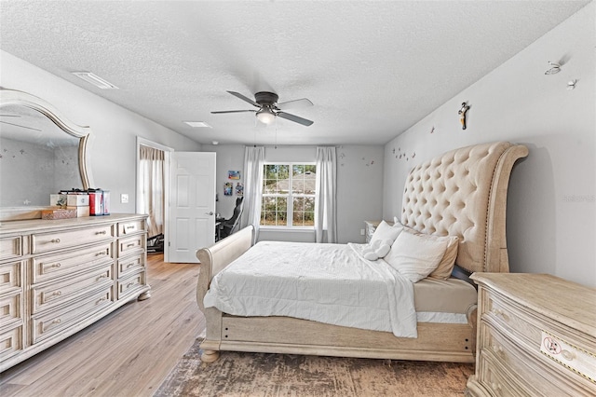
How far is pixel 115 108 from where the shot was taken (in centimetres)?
324

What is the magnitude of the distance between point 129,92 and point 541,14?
3.46 metres

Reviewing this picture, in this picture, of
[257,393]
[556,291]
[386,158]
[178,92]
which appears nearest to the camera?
[556,291]

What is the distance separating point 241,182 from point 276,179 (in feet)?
2.50

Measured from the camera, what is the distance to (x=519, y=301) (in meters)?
1.21

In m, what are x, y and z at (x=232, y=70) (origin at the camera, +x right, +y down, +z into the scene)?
(-0.56, -1.09, 2.28)

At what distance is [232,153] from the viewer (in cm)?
588

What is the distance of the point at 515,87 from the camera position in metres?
1.93

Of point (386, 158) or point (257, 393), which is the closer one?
point (257, 393)

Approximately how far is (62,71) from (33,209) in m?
1.25

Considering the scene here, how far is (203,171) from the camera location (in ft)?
15.6

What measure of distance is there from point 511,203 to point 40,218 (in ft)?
12.9

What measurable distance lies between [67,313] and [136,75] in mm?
2108

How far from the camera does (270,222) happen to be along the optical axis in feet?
19.6

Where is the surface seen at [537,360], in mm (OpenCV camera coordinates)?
(1031, 695, 1147)

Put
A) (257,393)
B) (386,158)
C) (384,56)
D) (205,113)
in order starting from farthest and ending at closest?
(386,158)
(205,113)
(384,56)
(257,393)

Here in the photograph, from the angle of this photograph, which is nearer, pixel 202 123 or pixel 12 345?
pixel 12 345

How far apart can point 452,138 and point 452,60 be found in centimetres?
96

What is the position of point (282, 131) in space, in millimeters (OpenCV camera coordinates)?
(-262, -1137, 4555)

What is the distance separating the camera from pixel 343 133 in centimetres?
462

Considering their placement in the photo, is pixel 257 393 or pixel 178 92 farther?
pixel 178 92

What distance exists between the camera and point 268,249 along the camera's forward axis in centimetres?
301

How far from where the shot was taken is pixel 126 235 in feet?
9.20
